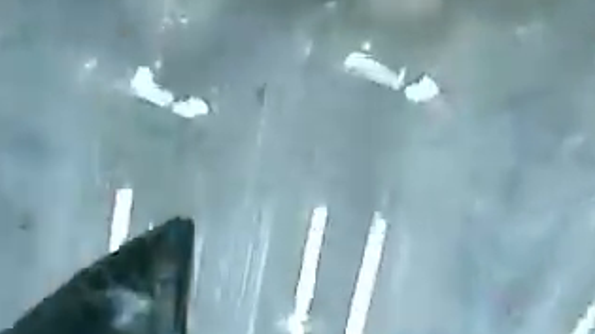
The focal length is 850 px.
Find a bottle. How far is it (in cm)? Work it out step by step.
Pixel: (333, 299)
Opposite edges: (255, 218), (434, 249)
Span in the image = sqrt((434 - 255)^2 + (249 - 218)^2) = 182 px
Actual span ≈ 4.2 cm
Distance from the camera = focal length * actual span / span in the image = 850 * 4.2 / 182 = 19.6 cm
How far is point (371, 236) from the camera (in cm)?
19.8
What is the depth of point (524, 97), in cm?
19.2
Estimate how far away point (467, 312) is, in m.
0.201
